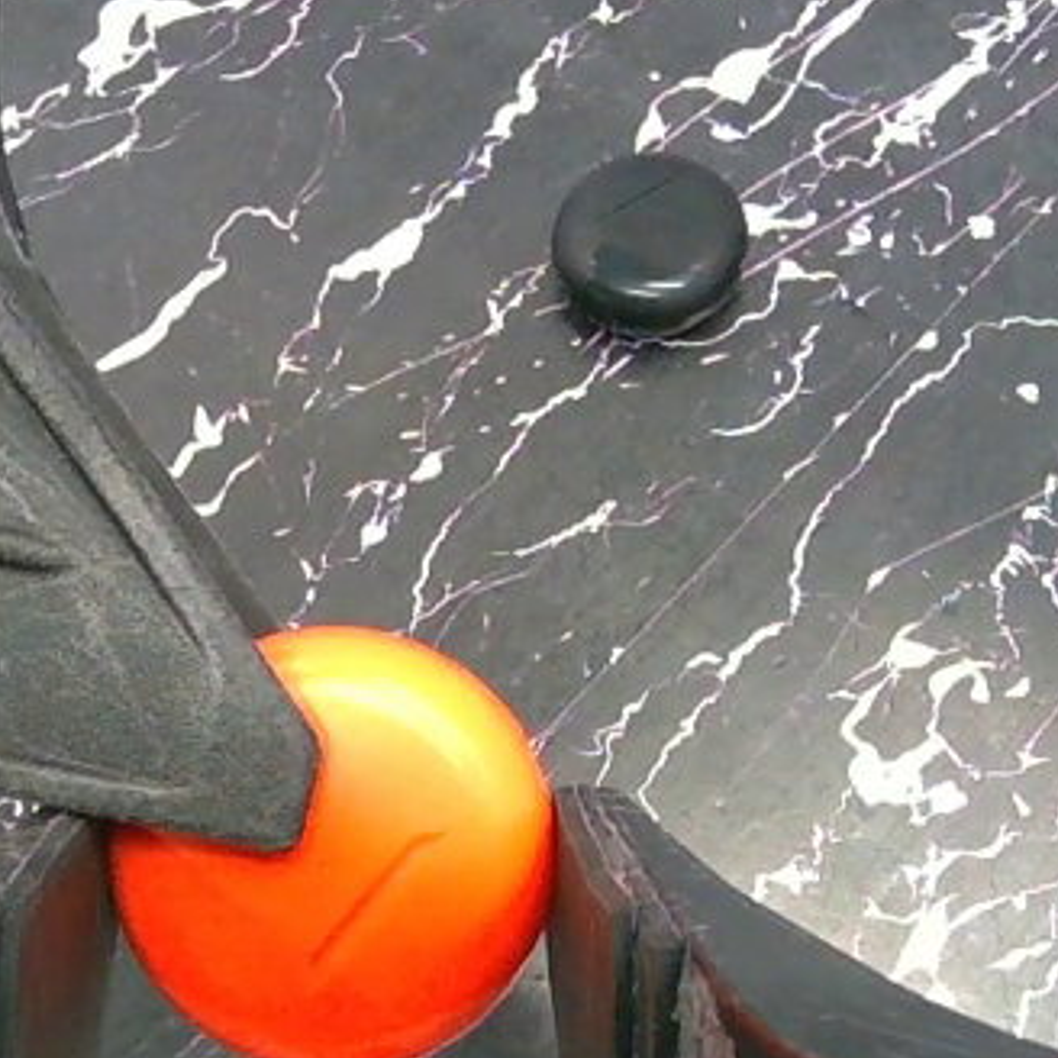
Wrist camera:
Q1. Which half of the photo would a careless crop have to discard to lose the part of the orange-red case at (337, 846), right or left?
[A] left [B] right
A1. A

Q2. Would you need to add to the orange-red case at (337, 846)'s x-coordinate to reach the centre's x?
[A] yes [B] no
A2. A

